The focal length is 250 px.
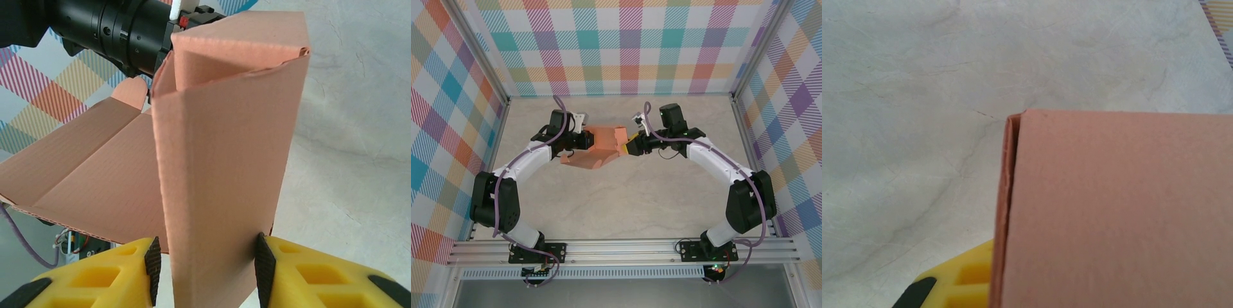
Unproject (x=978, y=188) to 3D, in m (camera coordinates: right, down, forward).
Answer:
(-0.043, 0.031, 0.237)

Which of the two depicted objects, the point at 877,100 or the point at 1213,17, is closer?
the point at 877,100

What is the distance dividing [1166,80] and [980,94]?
333 millimetres

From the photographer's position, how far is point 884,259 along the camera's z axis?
0.19m

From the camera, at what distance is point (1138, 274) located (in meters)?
0.04

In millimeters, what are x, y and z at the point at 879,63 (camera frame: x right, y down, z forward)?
(-131, -84, 227)

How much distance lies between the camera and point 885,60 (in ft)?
0.76

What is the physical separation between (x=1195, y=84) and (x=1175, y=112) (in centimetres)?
10.2

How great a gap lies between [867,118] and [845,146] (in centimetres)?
2.8

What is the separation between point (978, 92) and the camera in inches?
10.35

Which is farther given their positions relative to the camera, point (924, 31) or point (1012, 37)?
point (1012, 37)

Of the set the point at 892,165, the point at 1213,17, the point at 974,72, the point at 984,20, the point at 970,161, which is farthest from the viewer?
the point at 1213,17

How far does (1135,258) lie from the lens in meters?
0.04

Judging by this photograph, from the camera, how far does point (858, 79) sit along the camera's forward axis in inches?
8.51

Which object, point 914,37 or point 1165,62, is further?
point 1165,62

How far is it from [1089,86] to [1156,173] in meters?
0.31

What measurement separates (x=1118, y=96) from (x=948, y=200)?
272 millimetres

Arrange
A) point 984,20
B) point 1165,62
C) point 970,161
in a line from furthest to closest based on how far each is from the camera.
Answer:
point 1165,62 > point 984,20 > point 970,161

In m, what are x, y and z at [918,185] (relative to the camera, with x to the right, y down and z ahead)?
(-0.090, 0.027, 0.215)

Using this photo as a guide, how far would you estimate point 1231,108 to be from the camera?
0.50 metres

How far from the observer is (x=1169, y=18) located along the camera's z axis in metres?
0.48

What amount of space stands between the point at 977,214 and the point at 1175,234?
0.666 ft

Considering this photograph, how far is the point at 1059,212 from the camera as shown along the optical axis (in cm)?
4.7
